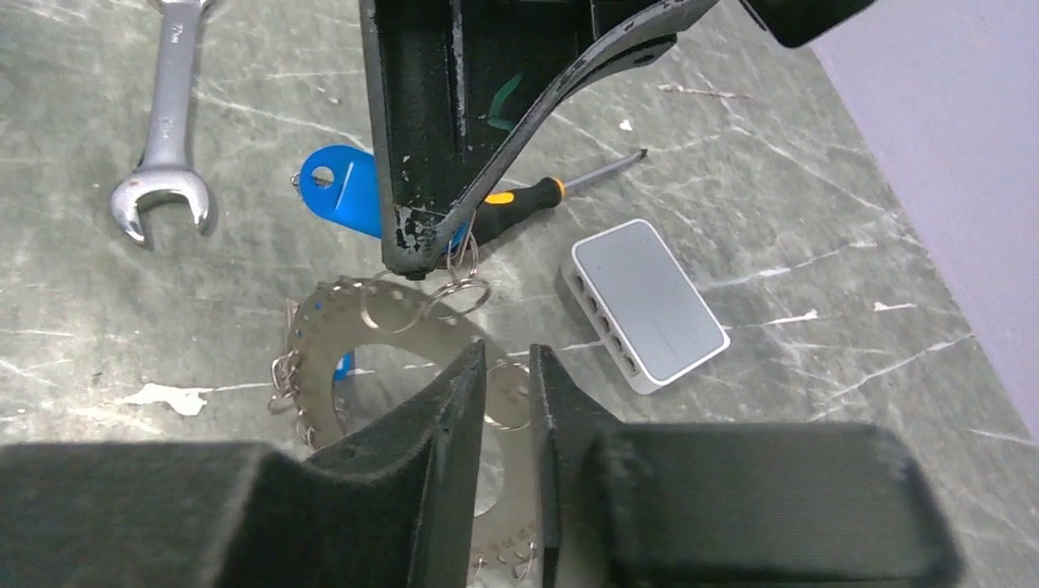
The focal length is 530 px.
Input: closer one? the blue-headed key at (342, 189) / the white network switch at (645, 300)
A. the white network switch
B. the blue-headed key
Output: B.
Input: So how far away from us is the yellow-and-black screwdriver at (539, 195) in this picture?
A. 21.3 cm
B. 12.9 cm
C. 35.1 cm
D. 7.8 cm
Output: C.
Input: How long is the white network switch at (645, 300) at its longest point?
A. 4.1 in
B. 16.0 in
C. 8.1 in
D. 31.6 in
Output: A.
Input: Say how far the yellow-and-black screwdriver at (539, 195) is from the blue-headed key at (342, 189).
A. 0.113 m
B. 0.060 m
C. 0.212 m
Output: C.
